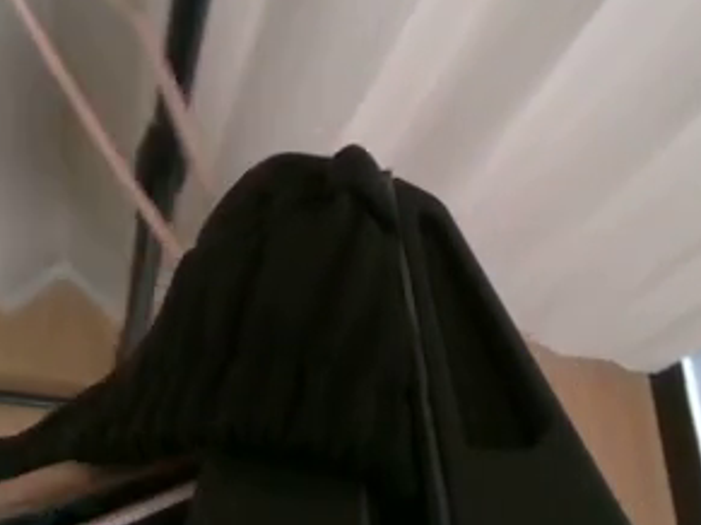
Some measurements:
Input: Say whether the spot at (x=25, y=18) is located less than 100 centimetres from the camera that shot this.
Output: Yes.
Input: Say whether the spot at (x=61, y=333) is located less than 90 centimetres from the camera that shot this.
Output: No.
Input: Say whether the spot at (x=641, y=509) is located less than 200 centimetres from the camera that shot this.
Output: Yes.
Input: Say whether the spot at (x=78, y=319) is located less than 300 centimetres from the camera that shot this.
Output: Yes.
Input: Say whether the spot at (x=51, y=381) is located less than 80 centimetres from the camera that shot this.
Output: No.
